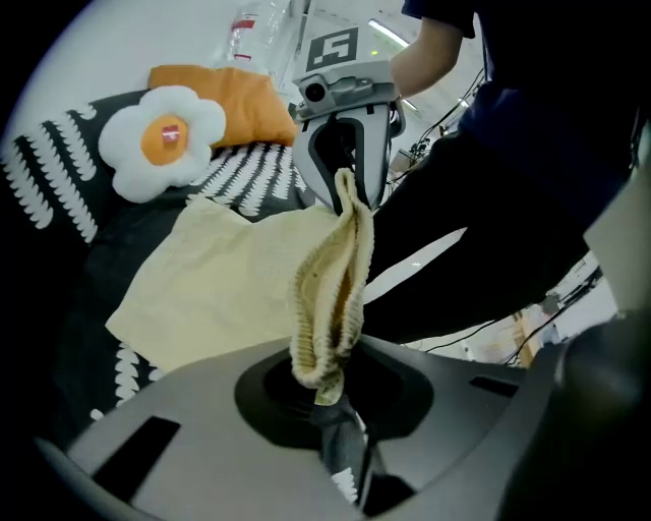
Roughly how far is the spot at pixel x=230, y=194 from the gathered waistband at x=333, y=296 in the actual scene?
40.4 centimeters.
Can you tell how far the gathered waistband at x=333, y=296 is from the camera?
9.7 centimeters.
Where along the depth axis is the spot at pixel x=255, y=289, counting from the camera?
22.7 centimeters.
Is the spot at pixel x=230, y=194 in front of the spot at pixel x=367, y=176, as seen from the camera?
No.
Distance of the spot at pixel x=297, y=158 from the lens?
13.2 centimeters.
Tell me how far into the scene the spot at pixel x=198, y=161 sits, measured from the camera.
30.0 centimeters.
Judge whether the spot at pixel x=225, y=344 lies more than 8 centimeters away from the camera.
Yes.
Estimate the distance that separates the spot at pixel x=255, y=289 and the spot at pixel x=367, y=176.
21.8 centimeters.
